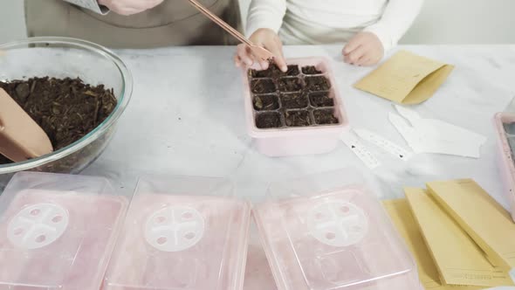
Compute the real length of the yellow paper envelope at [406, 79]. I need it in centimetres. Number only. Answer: 15.4
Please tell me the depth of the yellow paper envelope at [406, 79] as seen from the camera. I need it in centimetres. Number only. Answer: 84.2
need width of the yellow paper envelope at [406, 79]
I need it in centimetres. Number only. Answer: 8.3
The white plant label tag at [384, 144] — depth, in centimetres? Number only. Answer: 75.4
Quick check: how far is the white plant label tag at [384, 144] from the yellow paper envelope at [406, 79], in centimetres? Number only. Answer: 14.6
